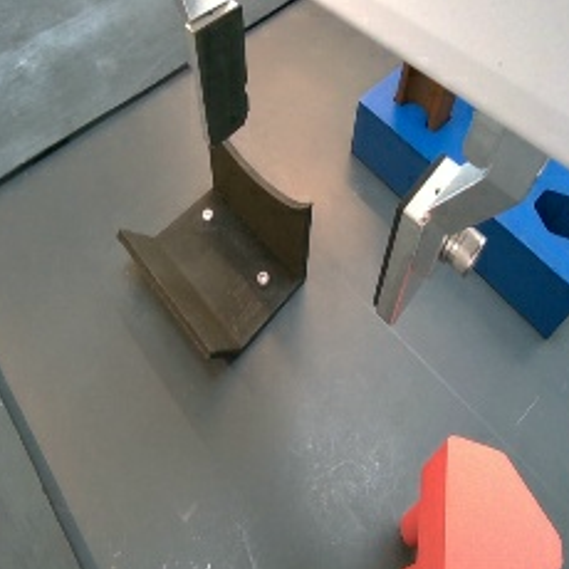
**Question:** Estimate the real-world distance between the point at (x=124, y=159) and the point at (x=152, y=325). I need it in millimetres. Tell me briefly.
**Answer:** Taking depth into account, the point at (x=124, y=159) and the point at (x=152, y=325) are 162 mm apart.

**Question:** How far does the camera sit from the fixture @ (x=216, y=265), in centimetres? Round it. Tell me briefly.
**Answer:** The depth of the fixture @ (x=216, y=265) is 34 cm.

